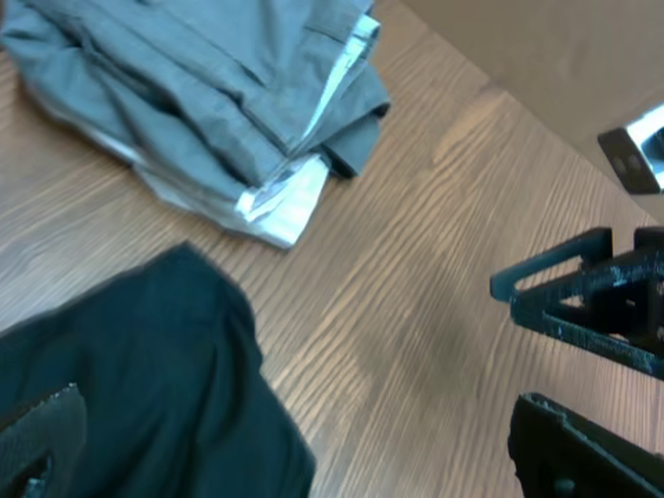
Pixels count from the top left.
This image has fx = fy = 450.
1. What horizontal direction in the frame should the cloth at (220, 89) be shifted so that it lines up with the gripper?
Right.
2. Hey, the gripper's getting a bit close to the black garment at (192, 435) — which way should it scoot sideways to line up?
Left.
3. Moving the cloth at (220, 89) toward the black garment at (192, 435): up or down, as seen in the picture?
Down.
